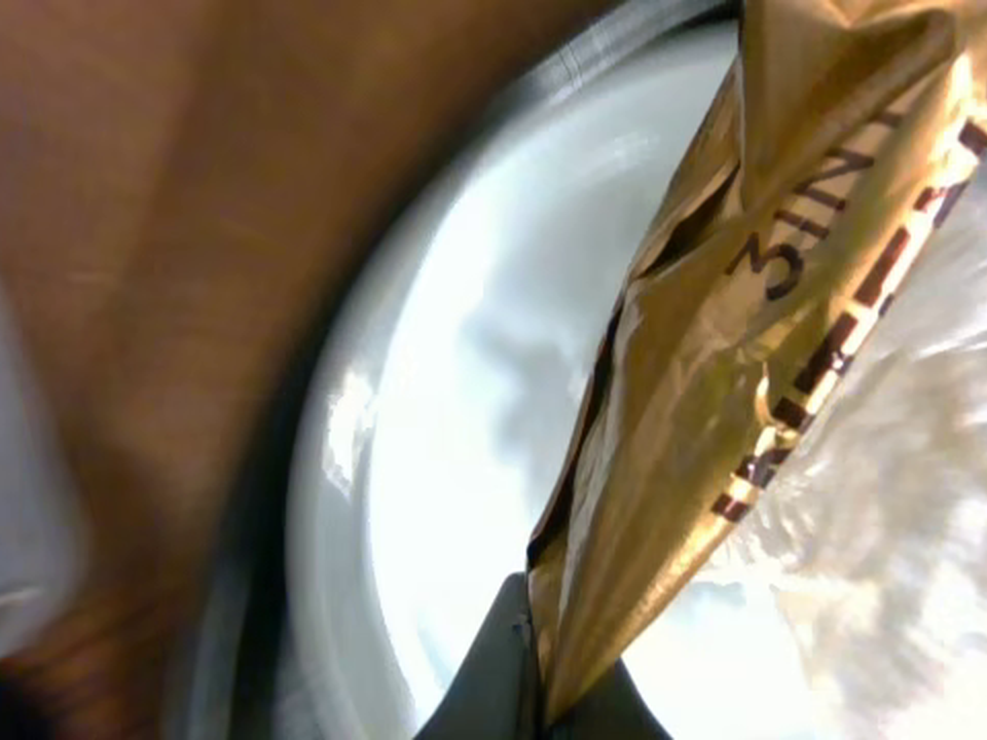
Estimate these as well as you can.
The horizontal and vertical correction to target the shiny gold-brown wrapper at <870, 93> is 1 inch right and 3 inches up.
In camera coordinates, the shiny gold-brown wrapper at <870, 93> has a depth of 2 inches.
